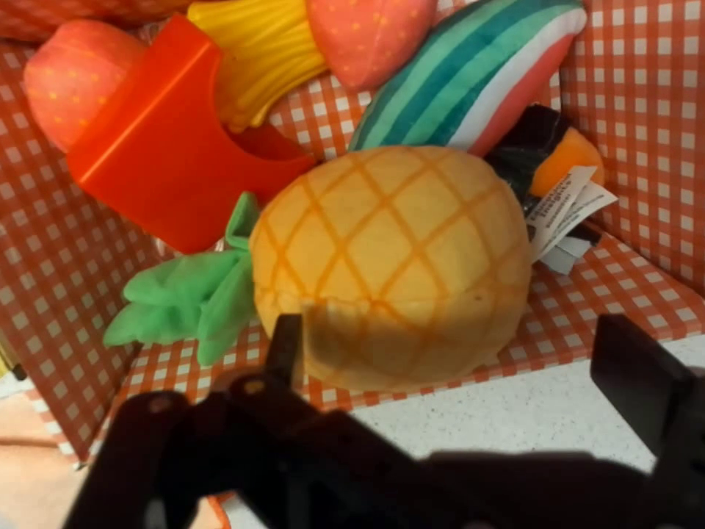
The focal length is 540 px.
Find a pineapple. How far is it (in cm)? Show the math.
Pixel: (391, 248)
Endpoints: (254, 282), (530, 256)
Size in pixels = √((530 - 254)² + (282 - 256)²) = 277 px
Physical size ≈ 8.6 cm
Distance from the camera = focal length · physical size / size in pixels = 540 · 8.6 / 277 = 16.8 cm
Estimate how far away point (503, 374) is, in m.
0.194
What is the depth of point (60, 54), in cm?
19.0
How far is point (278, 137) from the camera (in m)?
0.238
